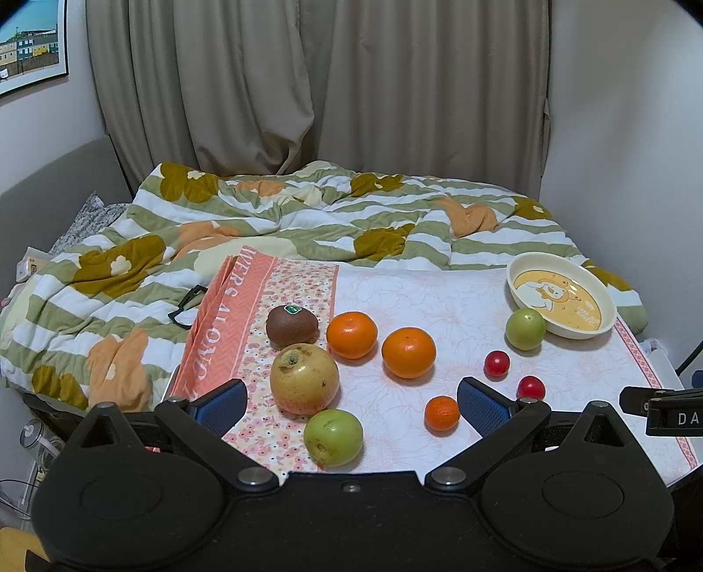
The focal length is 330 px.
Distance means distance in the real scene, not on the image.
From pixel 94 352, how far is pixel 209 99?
1.14 m

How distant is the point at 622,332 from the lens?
1.299ft

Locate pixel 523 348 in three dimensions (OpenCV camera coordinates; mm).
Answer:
(219, 53, 379)

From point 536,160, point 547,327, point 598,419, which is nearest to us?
point 598,419

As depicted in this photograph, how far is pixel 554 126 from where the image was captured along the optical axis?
1.12 metres

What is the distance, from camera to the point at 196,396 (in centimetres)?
34.0

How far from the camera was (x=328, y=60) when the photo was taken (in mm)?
1120

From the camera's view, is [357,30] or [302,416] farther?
[357,30]

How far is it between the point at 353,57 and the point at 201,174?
81.7cm

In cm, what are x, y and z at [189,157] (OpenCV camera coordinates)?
(-79.1, -72.2, 133.0)

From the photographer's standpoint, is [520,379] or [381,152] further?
[381,152]

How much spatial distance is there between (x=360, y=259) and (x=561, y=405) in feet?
2.15

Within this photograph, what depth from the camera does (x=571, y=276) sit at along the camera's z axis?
491 millimetres

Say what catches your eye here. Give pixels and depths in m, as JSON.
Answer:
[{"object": "green apple", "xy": [333, 437], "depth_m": 0.265}]

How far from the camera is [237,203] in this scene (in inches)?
40.99

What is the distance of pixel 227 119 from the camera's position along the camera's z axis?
1198mm

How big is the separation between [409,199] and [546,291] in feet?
2.57

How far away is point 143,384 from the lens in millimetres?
585
